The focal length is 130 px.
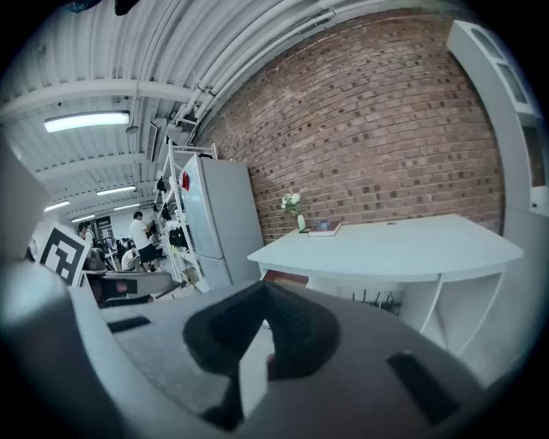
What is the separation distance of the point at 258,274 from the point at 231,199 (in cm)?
76.0

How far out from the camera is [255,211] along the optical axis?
1262 mm

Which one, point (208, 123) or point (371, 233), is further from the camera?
point (208, 123)

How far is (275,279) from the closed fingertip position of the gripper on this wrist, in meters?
0.751

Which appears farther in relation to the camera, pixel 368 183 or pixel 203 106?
pixel 203 106

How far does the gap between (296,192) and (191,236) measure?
1083 millimetres

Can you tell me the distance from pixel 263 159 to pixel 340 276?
3.709 feet

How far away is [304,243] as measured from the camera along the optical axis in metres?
0.736

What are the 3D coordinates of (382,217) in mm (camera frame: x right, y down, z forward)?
(744, -12, 712)

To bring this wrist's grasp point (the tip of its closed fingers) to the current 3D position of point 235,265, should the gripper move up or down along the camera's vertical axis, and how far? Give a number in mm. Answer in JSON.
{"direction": "down", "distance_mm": 329}

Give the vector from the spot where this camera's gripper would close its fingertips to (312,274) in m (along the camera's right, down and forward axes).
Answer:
(0.187, 0.188, 0.413)

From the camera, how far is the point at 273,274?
2.527ft

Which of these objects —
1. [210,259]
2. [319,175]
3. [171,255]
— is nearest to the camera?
[319,175]

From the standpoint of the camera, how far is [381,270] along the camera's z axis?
1.027 ft

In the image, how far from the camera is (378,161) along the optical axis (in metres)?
0.651

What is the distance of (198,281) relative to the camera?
1.433 metres

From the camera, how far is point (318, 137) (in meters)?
0.839

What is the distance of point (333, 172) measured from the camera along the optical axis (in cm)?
84.8

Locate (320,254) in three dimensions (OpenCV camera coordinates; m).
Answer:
(0.220, 0.157, 0.547)

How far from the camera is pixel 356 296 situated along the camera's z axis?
824mm

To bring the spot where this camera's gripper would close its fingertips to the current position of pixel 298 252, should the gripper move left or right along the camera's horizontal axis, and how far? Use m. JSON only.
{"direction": "right", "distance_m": 0.141}

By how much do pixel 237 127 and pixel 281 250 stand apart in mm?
1417

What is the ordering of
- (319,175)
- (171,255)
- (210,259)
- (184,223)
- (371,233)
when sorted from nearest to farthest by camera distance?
1. (371,233)
2. (319,175)
3. (210,259)
4. (184,223)
5. (171,255)

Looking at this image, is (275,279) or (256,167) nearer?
(275,279)

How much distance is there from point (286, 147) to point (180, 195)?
1177 millimetres

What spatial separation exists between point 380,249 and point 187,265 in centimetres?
186.4

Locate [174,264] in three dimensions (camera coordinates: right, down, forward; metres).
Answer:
(-1.394, 0.658, 1.566)
